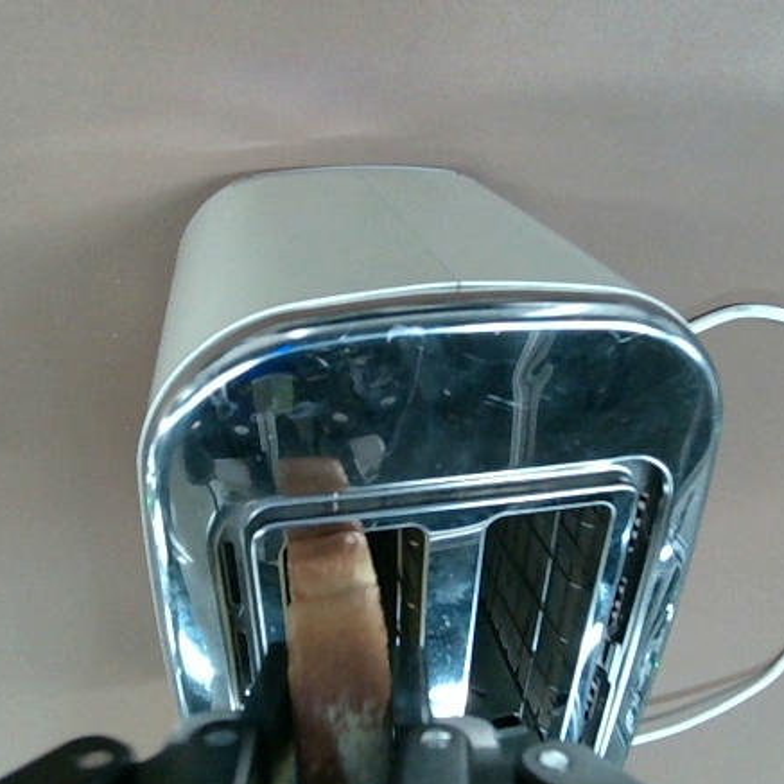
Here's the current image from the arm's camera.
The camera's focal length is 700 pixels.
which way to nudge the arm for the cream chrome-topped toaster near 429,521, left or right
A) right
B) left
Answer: A)
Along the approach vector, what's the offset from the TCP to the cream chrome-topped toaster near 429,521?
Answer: 0.016 meters.
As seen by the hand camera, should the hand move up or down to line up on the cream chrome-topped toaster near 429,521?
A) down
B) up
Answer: B)
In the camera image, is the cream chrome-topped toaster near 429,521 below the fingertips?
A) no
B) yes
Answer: A)
